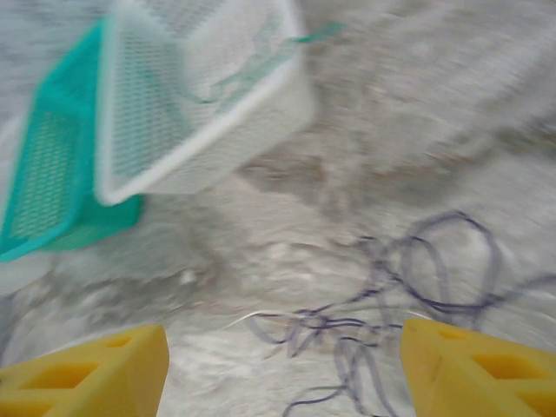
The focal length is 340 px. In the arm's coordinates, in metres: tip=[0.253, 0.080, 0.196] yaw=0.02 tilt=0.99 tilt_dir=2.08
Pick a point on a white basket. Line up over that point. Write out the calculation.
White basket: pixel (167, 142)
Spot straight below the gripper: (440, 340)
Gap right in the picture ~ -0.272 m
Gap up in the picture ~ 0.244 m
Picture right, in the arm's axes = (cos(yaw), sin(yaw)) = (cos(0.02), sin(0.02)) = (1.000, 0.020)
Picture up, in the arm's axes = (-sin(yaw), cos(yaw)) = (-0.020, 1.000)
Move = gap right * picture right + gap up * picture up = -0.272 * (1.000, 0.020) + 0.244 * (-0.020, 1.000) = (-0.277, 0.239) m
New position = tip + move = (0.253, 0.080) + (-0.277, 0.239) = (-0.024, 0.319) m
Length of the move = sqrt((-0.277)**2 + 0.239**2) = 0.366 m
Lined up to begin with (within 0.02 m)? 0.366 >= 0.02, so no
